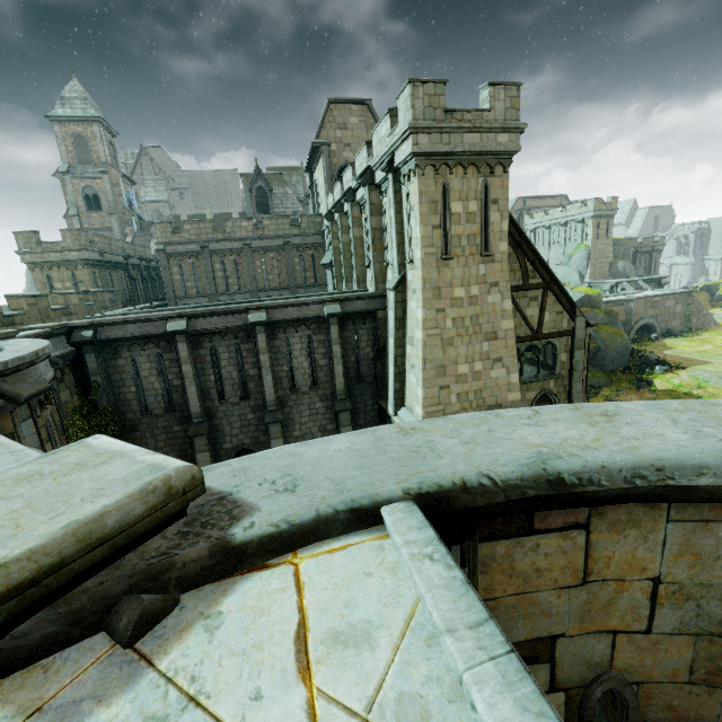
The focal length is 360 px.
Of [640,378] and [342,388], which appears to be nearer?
[342,388]

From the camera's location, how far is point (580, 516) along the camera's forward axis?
2.09 m

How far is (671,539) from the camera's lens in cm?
211

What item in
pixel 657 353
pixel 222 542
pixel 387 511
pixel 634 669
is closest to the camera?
pixel 222 542

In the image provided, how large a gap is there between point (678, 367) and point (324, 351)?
3094cm

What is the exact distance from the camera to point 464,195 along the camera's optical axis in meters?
12.7

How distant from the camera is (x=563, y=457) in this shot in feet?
6.37

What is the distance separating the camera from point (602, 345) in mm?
32406

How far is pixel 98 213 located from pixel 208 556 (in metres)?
57.0

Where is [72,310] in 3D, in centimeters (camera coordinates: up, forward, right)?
(299, 2150, -1717)

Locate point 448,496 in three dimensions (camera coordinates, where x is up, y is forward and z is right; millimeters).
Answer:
(-681, 1810, 438)

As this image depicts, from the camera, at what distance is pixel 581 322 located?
17.4m

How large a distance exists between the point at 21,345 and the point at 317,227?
24.5m

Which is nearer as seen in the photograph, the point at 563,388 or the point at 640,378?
the point at 563,388

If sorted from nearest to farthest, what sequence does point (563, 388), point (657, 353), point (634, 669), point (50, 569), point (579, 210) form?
point (50, 569), point (634, 669), point (563, 388), point (657, 353), point (579, 210)

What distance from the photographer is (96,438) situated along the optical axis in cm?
207

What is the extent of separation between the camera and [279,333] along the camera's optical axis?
16375 millimetres

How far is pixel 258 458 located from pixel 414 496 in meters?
1.00

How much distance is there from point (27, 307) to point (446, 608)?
2352 cm

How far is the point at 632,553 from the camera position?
2.15 m

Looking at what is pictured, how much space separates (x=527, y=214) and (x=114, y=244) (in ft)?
194

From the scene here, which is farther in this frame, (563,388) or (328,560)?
(563,388)

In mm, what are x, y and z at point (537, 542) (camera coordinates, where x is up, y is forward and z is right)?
(-1055, 2104, 1029)
